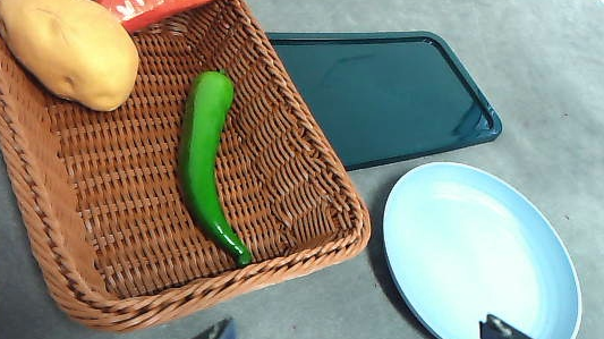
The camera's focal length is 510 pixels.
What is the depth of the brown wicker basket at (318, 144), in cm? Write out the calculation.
Actual size ≈ 20.4 cm
Opposite edges: (7, 164), (284, 68)
Apparent size = sqrt((284 - 7)^2 + (164 - 68)^2) = 293 px
Distance = focal length * actual size / apparent size = 510 * 20.4 / 293 = 35.5 cm
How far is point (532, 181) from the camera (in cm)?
56.8
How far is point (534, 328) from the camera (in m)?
0.444
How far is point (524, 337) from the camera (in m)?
0.115
